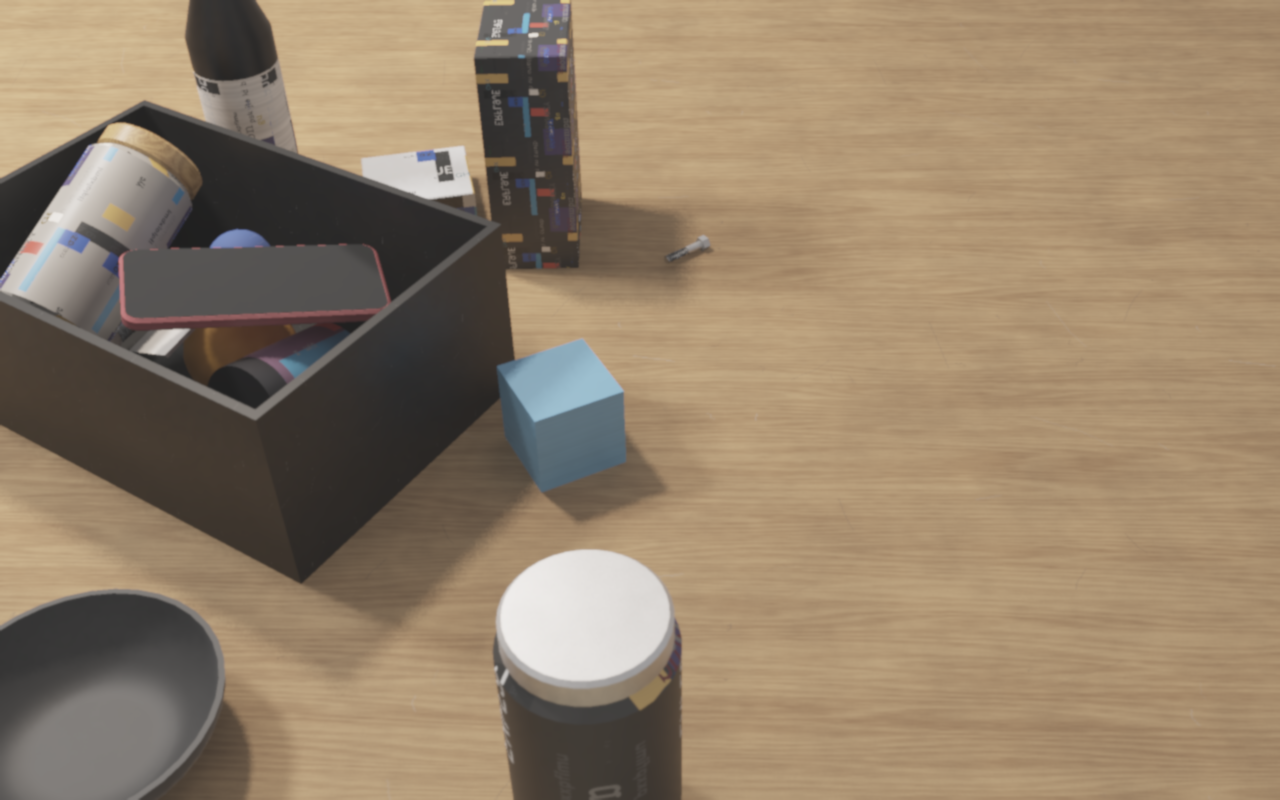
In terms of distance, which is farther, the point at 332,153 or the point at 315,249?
the point at 332,153

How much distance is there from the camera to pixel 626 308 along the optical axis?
2.984ft

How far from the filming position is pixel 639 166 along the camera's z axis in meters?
1.051

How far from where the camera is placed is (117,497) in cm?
77.9

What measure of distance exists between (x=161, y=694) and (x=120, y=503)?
15.4 centimetres

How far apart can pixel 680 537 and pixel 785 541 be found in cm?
5.9

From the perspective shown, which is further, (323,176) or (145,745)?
(323,176)

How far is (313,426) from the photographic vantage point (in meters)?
0.687

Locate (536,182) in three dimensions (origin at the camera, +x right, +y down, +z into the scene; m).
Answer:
(-0.070, -0.147, 0.900)

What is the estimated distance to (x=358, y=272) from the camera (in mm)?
787

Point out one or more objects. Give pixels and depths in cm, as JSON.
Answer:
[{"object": "phone", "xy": [250, 286], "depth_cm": 75.8}, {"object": "box", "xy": [530, 130], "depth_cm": 87.4}]

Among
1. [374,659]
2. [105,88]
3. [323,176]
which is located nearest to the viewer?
[374,659]

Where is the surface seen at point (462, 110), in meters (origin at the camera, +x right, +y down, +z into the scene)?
(-0.150, -0.245, 1.125)

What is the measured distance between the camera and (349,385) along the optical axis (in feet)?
2.302

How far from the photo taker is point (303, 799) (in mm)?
624

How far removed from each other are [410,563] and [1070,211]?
0.565m

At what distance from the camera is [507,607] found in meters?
0.517

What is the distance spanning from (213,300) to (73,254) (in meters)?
0.101
